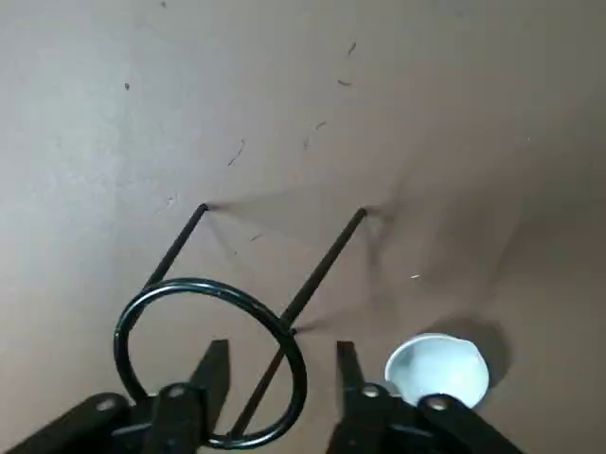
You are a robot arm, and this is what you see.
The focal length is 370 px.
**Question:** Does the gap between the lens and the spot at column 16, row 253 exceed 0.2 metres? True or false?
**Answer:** true

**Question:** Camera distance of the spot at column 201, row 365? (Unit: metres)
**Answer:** around 0.125 metres

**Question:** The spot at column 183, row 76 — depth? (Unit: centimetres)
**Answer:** around 23.2 centimetres

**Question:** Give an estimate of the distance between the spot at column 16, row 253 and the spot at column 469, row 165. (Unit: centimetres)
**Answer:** around 35.6 centimetres

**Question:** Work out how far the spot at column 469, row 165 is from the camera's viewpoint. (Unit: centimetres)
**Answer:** around 21.7 centimetres

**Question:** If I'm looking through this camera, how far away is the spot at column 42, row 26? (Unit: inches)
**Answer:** around 9.4 inches

